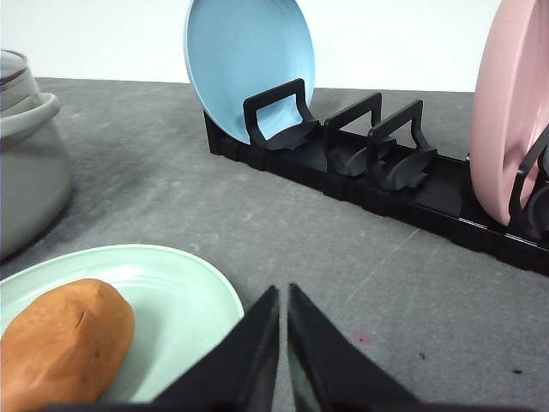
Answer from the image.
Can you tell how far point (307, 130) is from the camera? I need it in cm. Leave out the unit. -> 50.3
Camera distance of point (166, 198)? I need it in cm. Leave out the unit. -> 41.2
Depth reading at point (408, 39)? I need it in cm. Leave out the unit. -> 62.9
